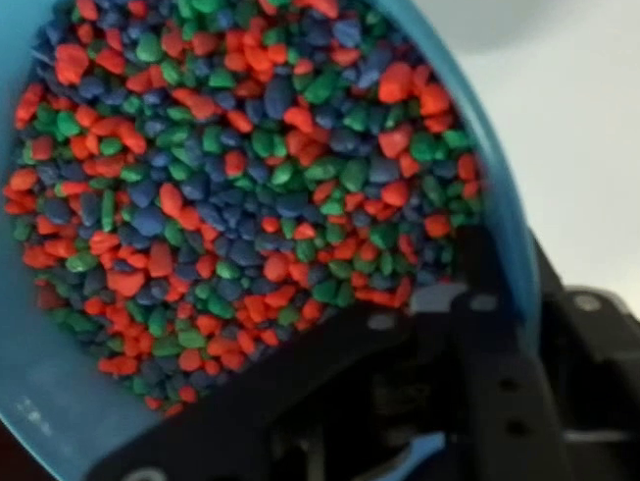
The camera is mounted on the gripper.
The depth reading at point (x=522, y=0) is 200 mm.
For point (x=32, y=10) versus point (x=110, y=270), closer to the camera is point (x=32, y=10).
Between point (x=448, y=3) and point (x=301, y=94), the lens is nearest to point (x=301, y=94).
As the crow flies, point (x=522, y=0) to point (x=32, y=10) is 139 mm.
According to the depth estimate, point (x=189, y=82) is 199 mm from the camera.
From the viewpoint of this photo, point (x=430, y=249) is 183 mm away.
